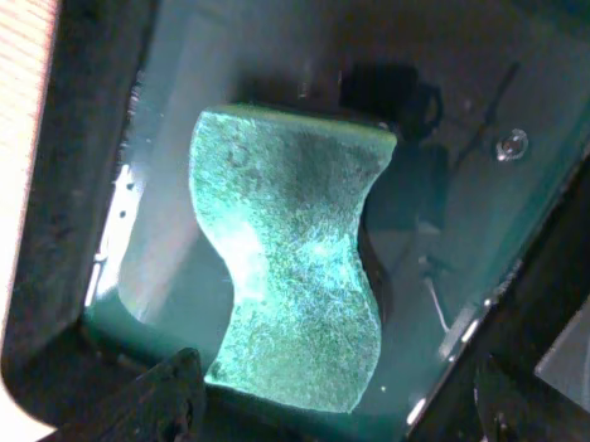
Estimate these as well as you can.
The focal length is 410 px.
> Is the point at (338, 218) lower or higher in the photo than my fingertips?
higher
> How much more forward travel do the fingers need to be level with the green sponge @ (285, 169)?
approximately 6.0 centimeters
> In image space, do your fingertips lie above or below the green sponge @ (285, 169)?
below
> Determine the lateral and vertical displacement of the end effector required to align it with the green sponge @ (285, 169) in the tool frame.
1.7 centimeters to the left, then 3.0 centimeters up
